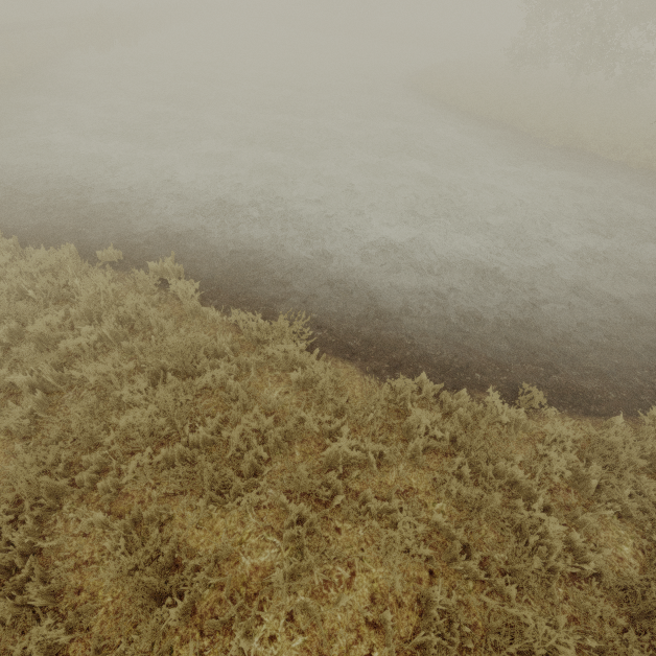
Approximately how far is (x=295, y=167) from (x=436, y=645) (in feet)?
37.4

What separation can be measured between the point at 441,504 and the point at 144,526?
315 centimetres

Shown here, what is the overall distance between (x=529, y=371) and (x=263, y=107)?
16620mm

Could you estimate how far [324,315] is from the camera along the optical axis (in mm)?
5813

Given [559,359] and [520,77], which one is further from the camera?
[520,77]

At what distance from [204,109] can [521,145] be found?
45.4 feet

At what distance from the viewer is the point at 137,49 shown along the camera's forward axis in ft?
82.4

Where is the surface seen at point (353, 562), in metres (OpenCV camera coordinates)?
(0.25, 2.31, 3.29)

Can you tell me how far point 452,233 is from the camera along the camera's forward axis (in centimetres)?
842

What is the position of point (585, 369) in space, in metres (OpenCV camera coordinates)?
(4.13, 0.66, 5.39)

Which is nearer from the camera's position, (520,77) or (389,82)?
(389,82)

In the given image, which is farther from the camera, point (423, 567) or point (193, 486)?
point (193, 486)

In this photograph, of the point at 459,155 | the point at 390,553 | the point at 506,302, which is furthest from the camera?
the point at 459,155

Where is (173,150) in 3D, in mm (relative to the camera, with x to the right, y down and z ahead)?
(-5082, -5846, 11017)

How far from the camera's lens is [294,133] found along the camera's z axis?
13389 millimetres

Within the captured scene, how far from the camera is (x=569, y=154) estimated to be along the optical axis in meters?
13.8

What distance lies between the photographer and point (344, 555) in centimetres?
307

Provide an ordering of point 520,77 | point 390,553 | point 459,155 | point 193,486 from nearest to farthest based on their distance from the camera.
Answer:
point 390,553 < point 193,486 < point 459,155 < point 520,77

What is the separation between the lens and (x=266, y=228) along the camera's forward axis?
25.8 feet

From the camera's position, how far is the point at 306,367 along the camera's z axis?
4.46 meters

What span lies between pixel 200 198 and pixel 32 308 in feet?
16.3

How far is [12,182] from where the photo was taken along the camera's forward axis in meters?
8.51
